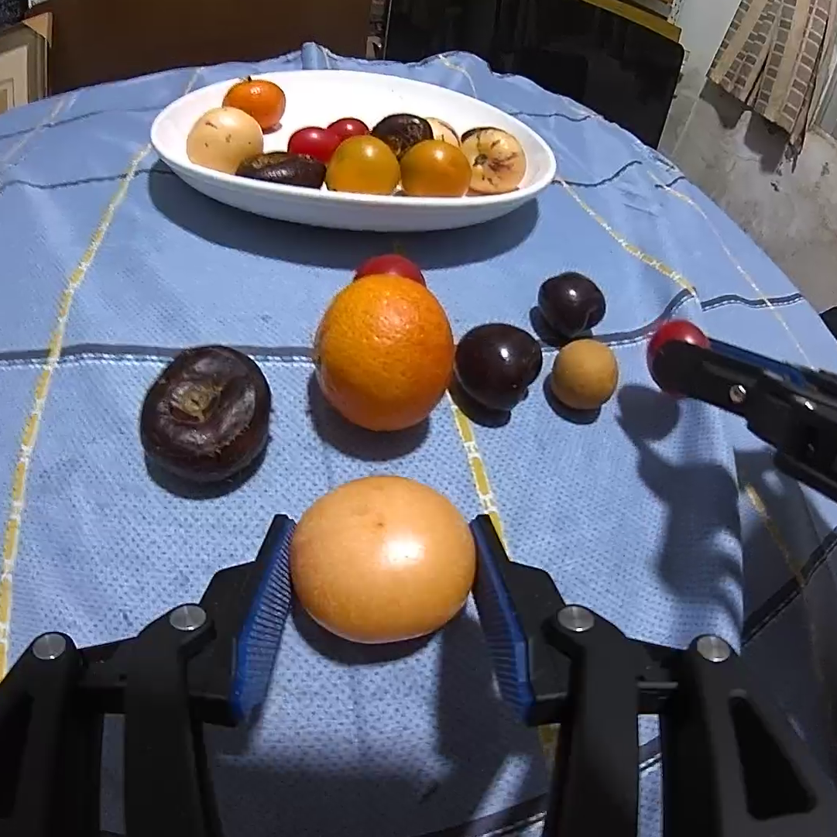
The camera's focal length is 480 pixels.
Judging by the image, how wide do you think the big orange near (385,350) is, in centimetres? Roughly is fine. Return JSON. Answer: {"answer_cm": 4}
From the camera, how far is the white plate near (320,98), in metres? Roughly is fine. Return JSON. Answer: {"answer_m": 0.32}
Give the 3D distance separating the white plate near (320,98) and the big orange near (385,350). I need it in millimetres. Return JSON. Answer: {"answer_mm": 309}
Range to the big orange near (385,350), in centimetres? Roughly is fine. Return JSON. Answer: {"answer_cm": 13}
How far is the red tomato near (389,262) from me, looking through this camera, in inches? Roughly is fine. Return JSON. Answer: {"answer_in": 7}
